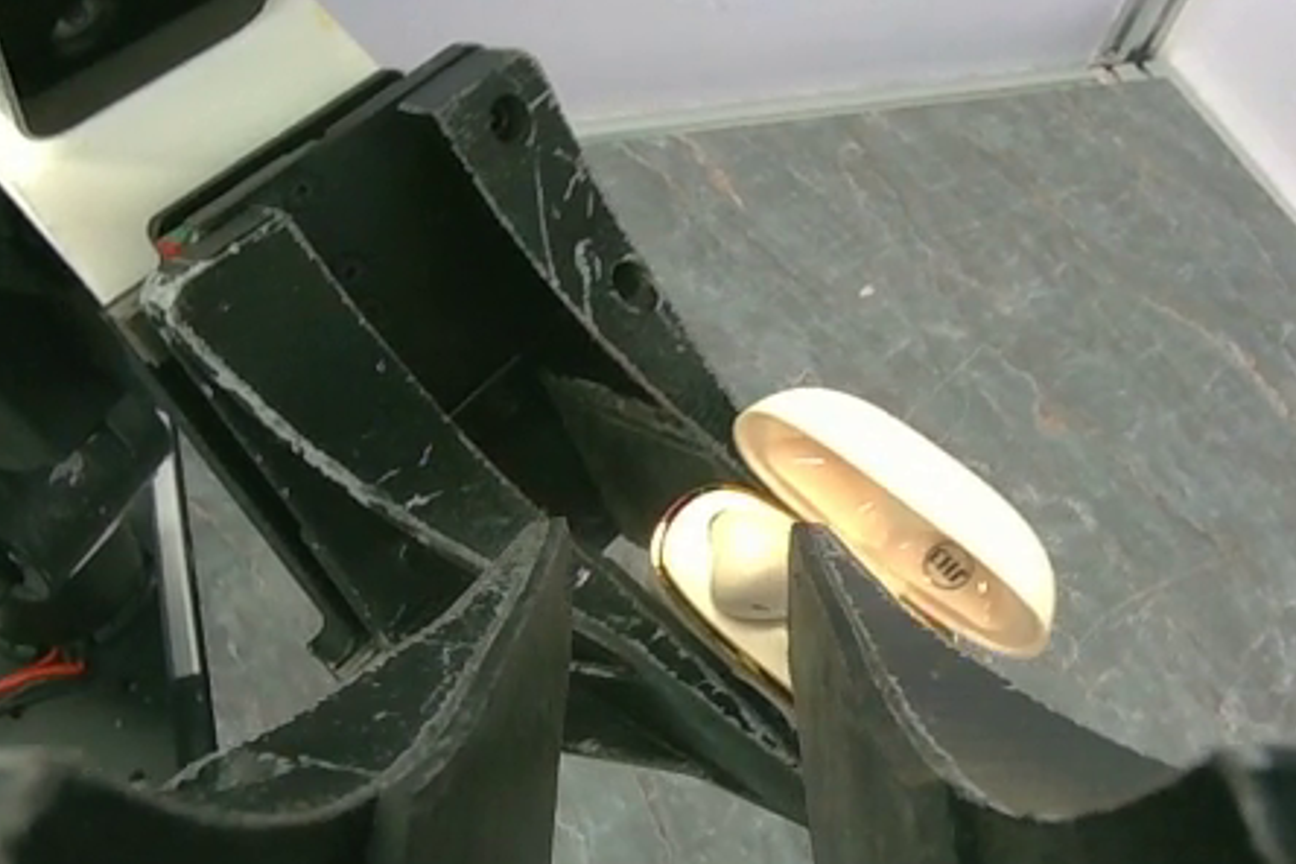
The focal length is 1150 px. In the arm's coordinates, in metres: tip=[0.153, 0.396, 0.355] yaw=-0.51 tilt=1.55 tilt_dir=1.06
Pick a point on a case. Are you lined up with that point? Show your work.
Case: pixel (710, 602)
Spot straight below the gripper: (654, 643)
Gap right in the image ≈ 0.007 m
Gap up in the image ≈ 0.004 m
Image right, in the arm's axes = (cos(yaw), sin(yaw)) = (cos(-0.51), sin(-0.51)) = (0.873, -0.488)
Image up, in the arm's axes = (-sin(yaw), cos(yaw)) = (0.488, 0.873)
Move = gap right × image right + gap up × image up = 0.007 × (0.873, -0.488) + 0.004 × (0.488, 0.873) = (0.008, 0.000) m
Target = tip + move = (0.153, 0.396) + (0.008, 0.000) = (0.161, 0.396) m
Length of the move = √(0.008² + 0.000²) = 0.008 m
Lined up (within 0.02 m)? 0.008 < 0.02, so yes
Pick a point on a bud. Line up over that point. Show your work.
Bud: pixel (745, 558)
Spot straight below the gripper: (654, 643)
Gap right in the image ≈ 0.011 m
Gap up in the image ≈ 0.007 m
Image right, in the arm's axes = (cos(yaw), sin(yaw)) = (cos(-0.51), sin(-0.51)) = (0.873, -0.488)
Image up, in the arm's axes = (-sin(yaw), cos(yaw)) = (0.488, 0.873)
Move = gap right × image right + gap up × image up = 0.011 × (0.873, -0.488) + 0.007 × (0.488, 0.873) = (0.013, 0.001) m
Target = tip + move = (0.153, 0.396) + (0.013, 0.001) = (0.166, 0.397) m
Length of the move = √(0.013² + 0.001²) = 0.013 m
Lined up already (within 0.02 m)? 0.013 < 0.02, so yes
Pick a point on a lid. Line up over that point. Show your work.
Lid: pixel (912, 523)
Spot straight below the gripper: (654, 643)
Gap right in the image ≈ 0.033 m
Gap up in the image ≈ 0.010 m
Image right, in the arm's axes = (cos(yaw), sin(yaw)) = (cos(-0.51), sin(-0.51)) = (0.873, -0.488)
Image up, in the arm's axes = (-sin(yaw), cos(yaw)) = (0.488, 0.873)
Move = gap right × image right + gap up × image up = 0.033 × (0.873, -0.488) + 0.010 × (0.488, 0.873) = (0.034, -0.007) m
Target = tip + move = (0.153, 0.396) + (0.034, -0.007) = (0.187, 0.389) m
Length of the move = √(0.034² + (-0.007)²) = 0.035 m
Lined up already (within 0.02 m)? 0.035 ≥ 0.02, so no
